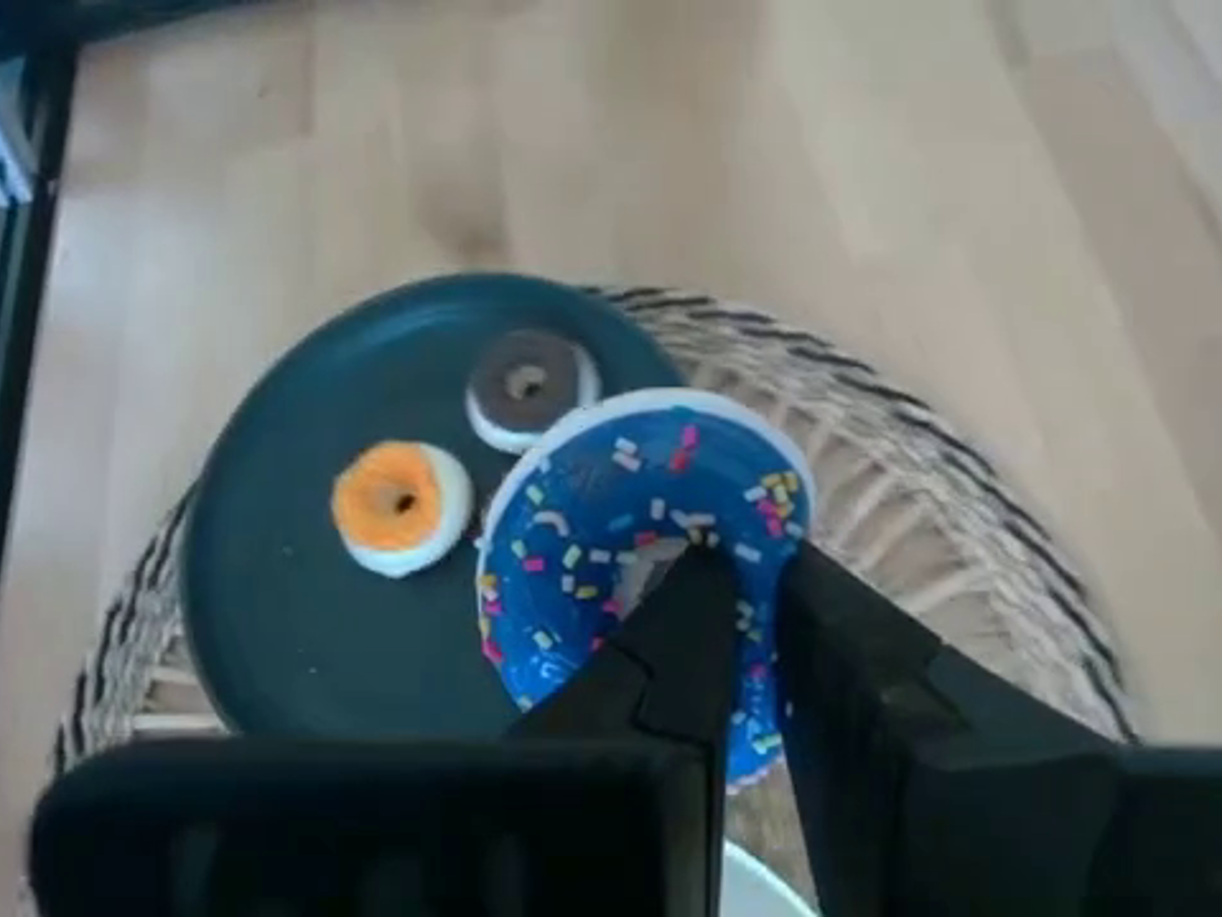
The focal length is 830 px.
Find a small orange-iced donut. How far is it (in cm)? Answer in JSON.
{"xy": [400, 495], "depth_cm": 29.5}
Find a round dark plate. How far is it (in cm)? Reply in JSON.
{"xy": [334, 648], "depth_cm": 29.8}
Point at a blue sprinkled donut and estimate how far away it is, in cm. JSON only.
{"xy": [660, 467], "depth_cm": 10.1}
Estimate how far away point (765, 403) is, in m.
0.321
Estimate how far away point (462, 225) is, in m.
0.376
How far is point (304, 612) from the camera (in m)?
0.304
